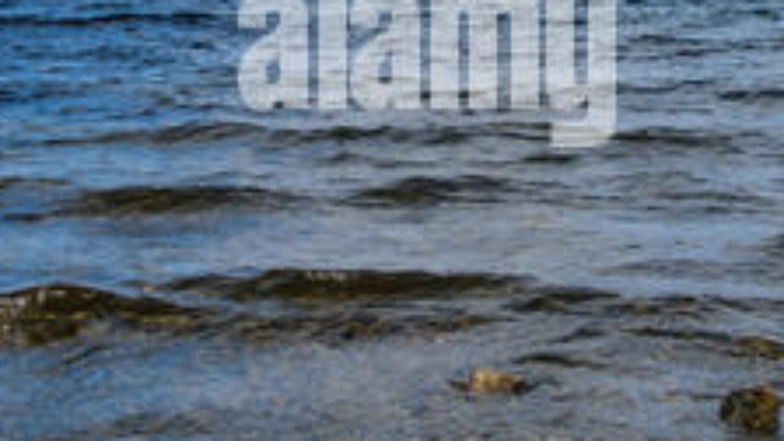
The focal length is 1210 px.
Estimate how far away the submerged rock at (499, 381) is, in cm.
705.3
